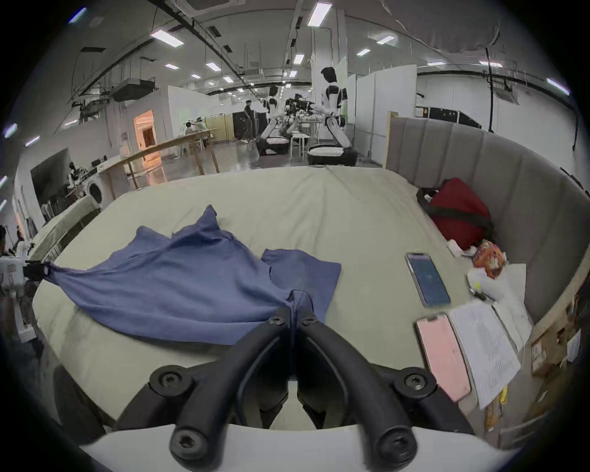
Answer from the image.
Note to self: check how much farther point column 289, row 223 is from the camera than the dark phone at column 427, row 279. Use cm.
around 17.9 cm
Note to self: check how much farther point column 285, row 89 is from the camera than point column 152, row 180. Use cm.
around 235.4 cm
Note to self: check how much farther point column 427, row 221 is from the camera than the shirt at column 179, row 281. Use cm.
around 17.8 cm
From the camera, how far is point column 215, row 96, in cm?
around 537.0 cm
